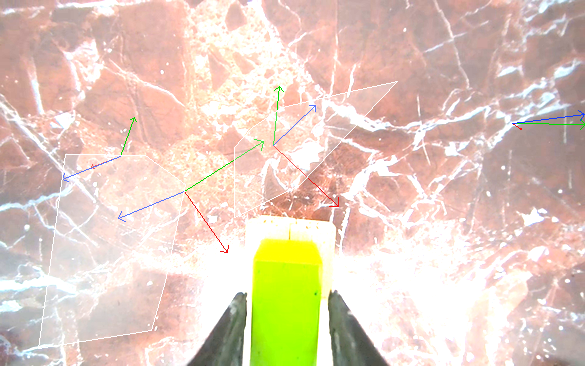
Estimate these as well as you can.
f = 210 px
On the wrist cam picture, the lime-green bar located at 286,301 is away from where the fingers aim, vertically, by 0.3 inches up.
